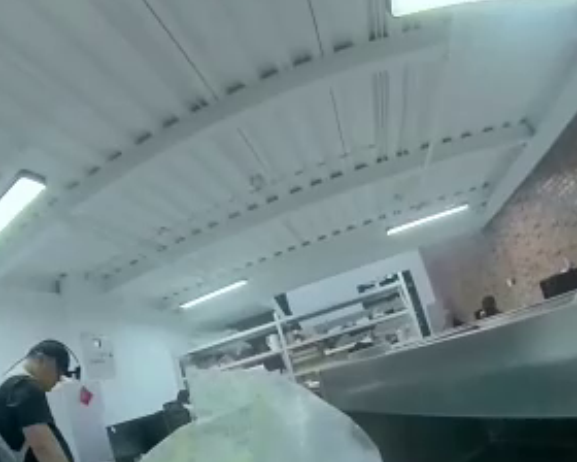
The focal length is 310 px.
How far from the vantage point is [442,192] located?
3751mm

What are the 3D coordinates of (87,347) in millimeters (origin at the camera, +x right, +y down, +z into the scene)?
(-2215, 1126, 2918)

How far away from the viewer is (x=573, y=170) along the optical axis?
2135mm

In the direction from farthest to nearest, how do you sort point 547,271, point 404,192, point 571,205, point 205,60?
point 404,192
point 547,271
point 571,205
point 205,60

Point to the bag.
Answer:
(248, 440)

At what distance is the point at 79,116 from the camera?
5.724 ft

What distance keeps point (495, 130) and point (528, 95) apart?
48.8cm

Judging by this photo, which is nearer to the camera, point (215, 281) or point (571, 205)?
point (571, 205)

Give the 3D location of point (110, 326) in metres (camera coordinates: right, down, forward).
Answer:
(-2.107, 1.006, 3.275)

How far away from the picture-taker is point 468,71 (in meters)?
2.143

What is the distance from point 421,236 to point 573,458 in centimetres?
361.6

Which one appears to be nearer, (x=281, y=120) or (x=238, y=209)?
(x=281, y=120)

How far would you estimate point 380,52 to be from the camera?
71.71 inches

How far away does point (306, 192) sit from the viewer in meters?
3.132

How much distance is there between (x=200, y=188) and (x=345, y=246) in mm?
1934

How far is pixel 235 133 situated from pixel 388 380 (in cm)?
221.6

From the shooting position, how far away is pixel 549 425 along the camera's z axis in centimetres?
43.3

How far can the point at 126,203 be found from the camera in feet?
8.437
